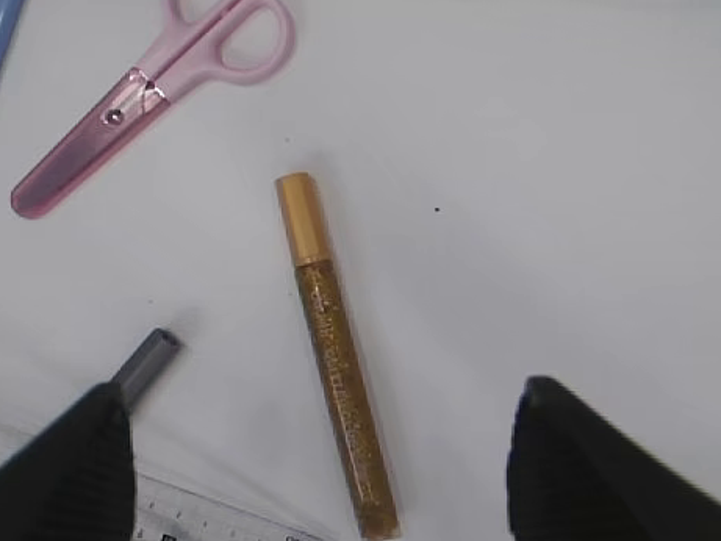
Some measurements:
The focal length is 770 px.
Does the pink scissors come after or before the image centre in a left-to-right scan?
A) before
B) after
A

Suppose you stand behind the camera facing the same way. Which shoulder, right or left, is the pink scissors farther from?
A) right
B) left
A

